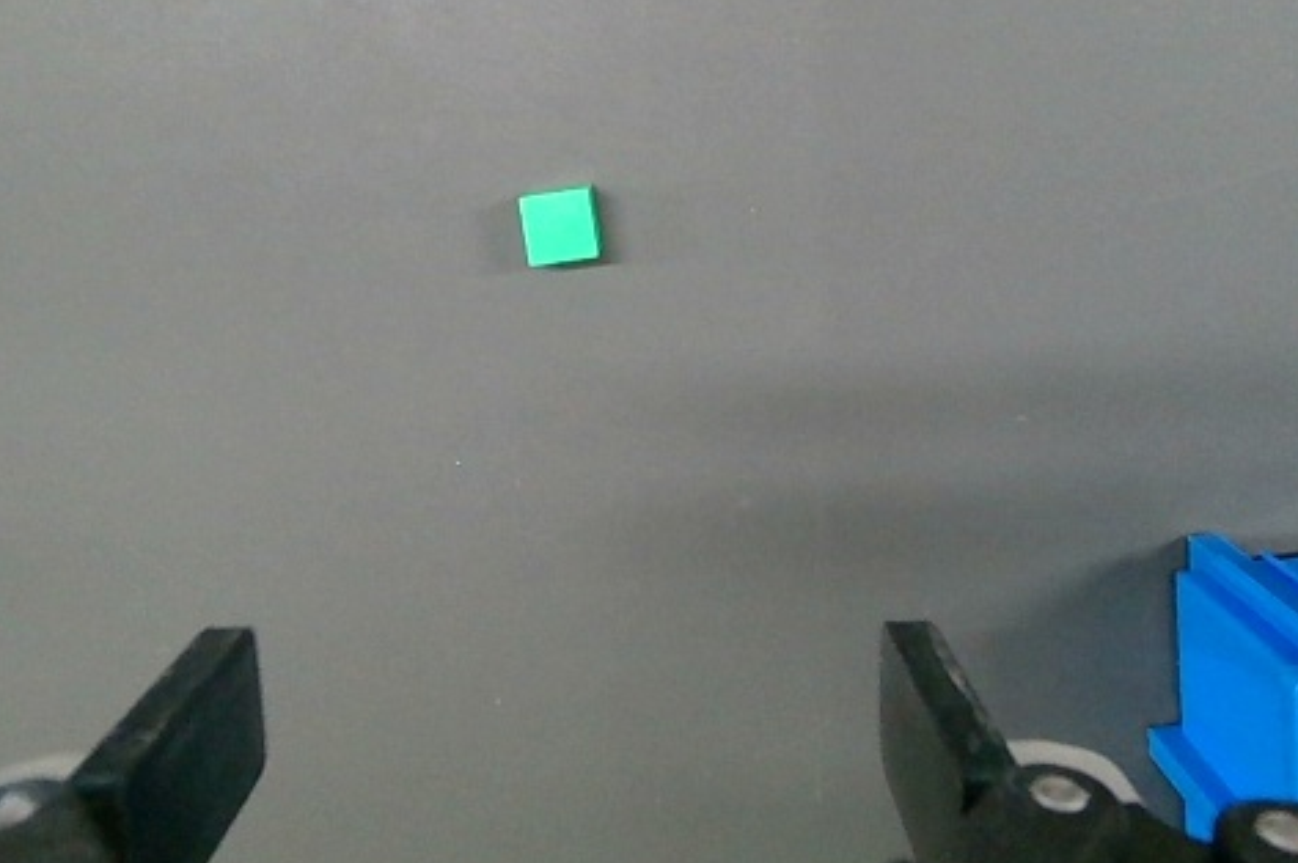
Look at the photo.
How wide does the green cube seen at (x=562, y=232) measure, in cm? 4.0 cm
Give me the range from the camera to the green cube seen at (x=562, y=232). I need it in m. 0.554 m
